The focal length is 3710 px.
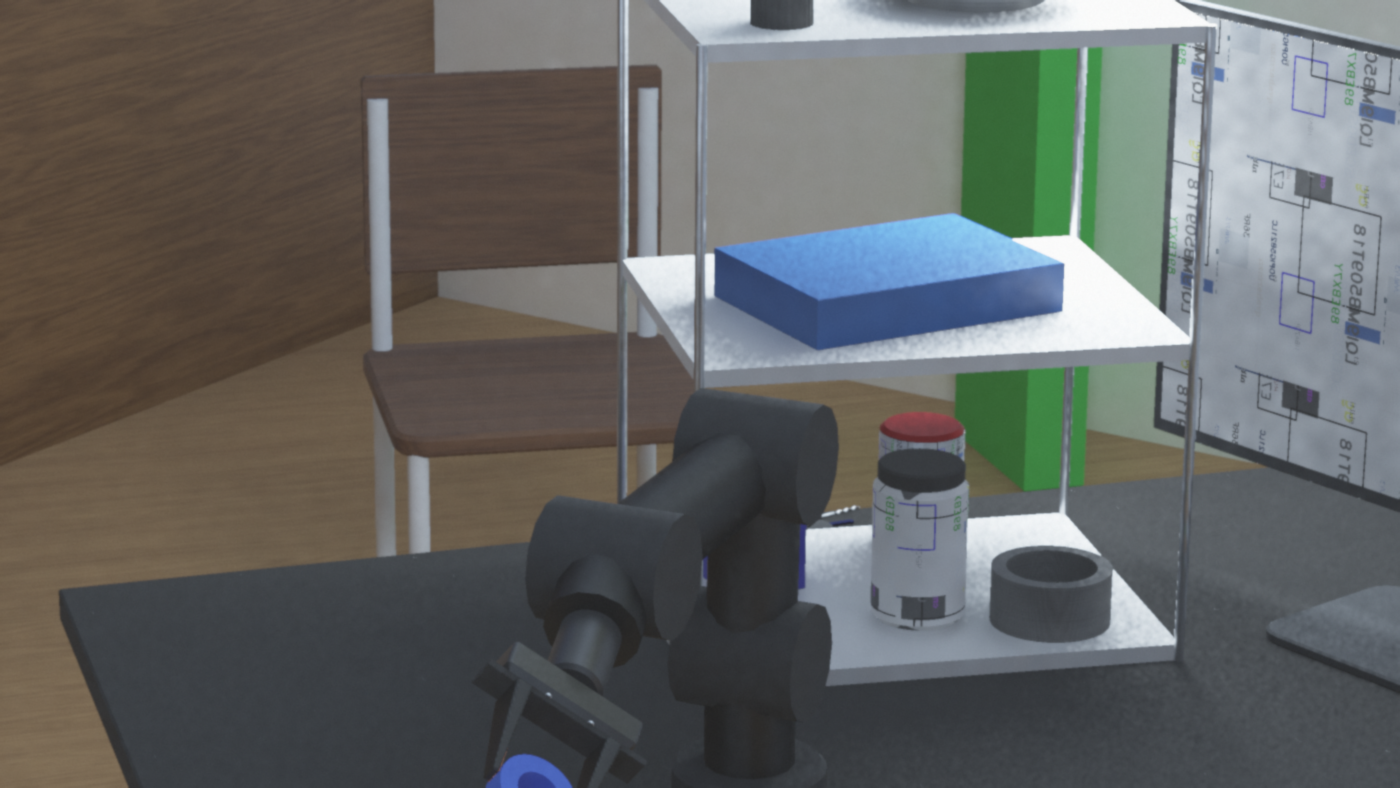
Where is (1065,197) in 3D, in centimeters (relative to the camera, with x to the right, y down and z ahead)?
(58.1, -31.3, 590.3)

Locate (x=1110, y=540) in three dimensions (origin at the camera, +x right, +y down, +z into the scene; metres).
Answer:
(0.366, 0.131, 3.306)

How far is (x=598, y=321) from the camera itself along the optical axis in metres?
6.882

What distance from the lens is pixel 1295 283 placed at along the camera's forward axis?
308.5 centimetres

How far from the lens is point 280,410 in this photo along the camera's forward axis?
641.7 centimetres

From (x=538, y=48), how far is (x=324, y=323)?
63.8cm

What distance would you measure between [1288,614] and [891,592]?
35.2cm

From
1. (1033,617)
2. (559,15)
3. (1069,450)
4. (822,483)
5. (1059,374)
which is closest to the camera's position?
(822,483)

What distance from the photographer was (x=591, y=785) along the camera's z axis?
7.876 ft

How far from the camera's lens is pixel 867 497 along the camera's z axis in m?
6.017

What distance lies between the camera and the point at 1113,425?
6.326m

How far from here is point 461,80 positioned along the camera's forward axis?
513.2cm

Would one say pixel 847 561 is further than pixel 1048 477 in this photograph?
No

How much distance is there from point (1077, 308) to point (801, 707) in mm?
512

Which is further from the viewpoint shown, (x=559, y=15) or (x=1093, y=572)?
(x=559, y=15)

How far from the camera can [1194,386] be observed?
116.65 inches

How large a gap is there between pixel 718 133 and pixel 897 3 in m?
3.686

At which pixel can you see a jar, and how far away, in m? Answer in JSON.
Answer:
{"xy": [919, 539], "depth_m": 3.028}
